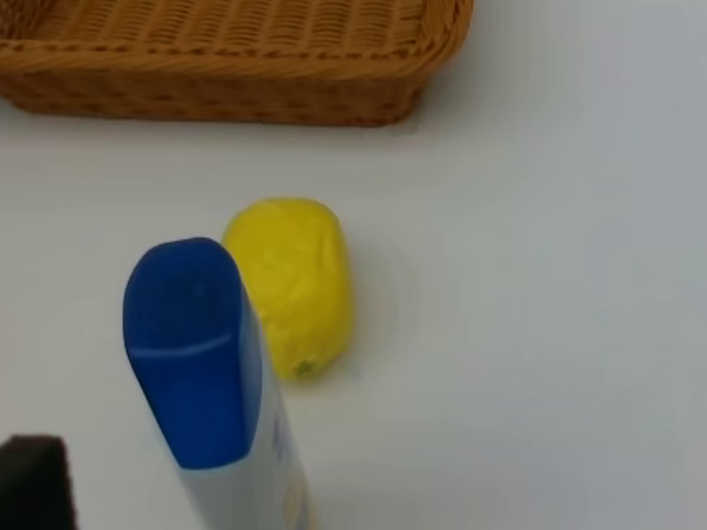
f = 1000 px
Relative to the end effector, the lemon at <286, 245> falls on the left.
Relative to the end effector, the blue-capped bottle at <191, 328> falls on the left.
To be level with the blue-capped bottle at <191, 328>, the gripper must still advance 12.1 cm.
In this image, the depth of the lemon at <286, 245> is roughly 42.5 cm.
